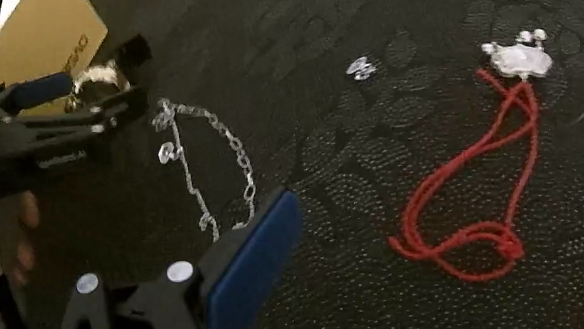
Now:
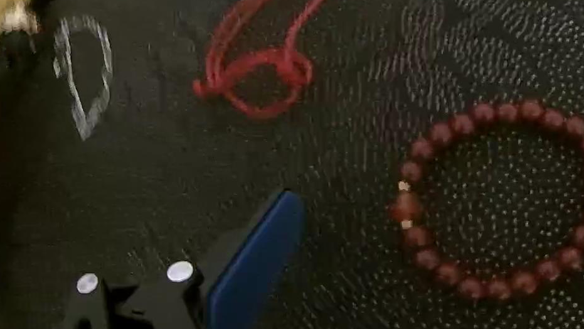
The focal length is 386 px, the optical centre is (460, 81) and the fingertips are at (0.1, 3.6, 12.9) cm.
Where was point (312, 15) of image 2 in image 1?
[519, 195]
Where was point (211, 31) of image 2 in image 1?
[394, 180]
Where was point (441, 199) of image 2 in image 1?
out of view
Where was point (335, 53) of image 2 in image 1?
[537, 228]
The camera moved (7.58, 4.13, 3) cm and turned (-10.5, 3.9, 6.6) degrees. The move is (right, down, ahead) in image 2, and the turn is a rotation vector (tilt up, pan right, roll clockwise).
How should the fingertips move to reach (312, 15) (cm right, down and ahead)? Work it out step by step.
Match in image 1: (519, 195)
Lens distortion: small
Corrected for the turn = (519, 195) rotated by (10.5, -3.9, -6.6) degrees = (499, 115)
Disparity in x = 499 - 312 = 187 px
Pixels from centre = 499 - 460 = 39 px
Depth = (focal length · move right - pixels from centre · move ahead) / disparity = (386 · 7.58 - 39 · 3) / 187 = (2925.88 - 117) / 187 = 2808.88 / 187 = 15.0 cm
Right of the camera ≈ -6.1 cm
Down from the camera ≈ -2.7 cm
Offset = (right, down, depth) - fingertips = (-6.1, -2.7, 15.0) - (0.1, 3.6, 12.9) = (-6.2, -6.3, 2.1) cm
Between the fingers? no
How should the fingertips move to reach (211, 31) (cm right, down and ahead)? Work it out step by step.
Match in image 1: (394, 180)
Lens distortion: too large to triangulate
Depth ≈ 15.0 cm
Right of the camera ≈ -11.5 cm
Down from the camera ≈ -2.3 cm
Offset = (right, down, depth) - fingertips = (-11.5, -2.3, 15.0) - (0.1, 3.6, 12.9) = (-11.6, -5.9, 2.1) cm
Between the fingers? no
